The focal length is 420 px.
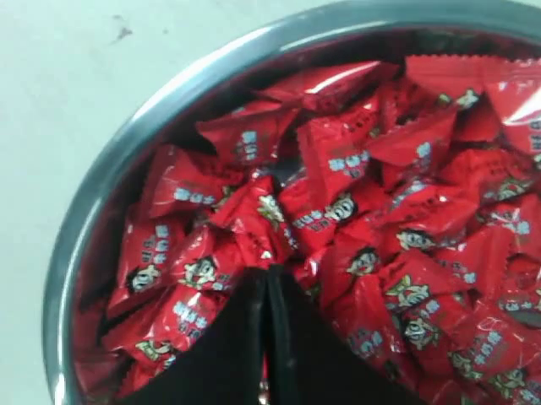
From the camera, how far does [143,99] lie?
5.97 inches

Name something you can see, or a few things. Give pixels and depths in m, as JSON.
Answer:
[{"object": "candies", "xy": [380, 169], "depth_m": 0.139}]

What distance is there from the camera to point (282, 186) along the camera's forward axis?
15.0cm

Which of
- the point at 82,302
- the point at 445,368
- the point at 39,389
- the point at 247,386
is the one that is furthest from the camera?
the point at 39,389

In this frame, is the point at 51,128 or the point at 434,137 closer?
the point at 434,137

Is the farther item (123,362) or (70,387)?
(123,362)

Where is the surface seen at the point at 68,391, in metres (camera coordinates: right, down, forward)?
(-0.067, 0.069, 0.141)

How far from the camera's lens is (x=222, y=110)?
122 mm

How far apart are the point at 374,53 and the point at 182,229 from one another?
3.39 inches

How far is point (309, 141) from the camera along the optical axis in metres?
0.126

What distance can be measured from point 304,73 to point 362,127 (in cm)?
2.4

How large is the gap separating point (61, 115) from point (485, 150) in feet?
0.484

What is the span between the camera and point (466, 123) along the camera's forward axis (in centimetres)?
14.0

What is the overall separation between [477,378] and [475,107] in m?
0.104

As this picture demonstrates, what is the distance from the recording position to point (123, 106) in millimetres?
153

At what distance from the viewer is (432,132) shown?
0.124 meters

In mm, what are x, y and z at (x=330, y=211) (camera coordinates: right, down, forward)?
(21, 9, 140)

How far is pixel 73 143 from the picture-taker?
6.16 inches
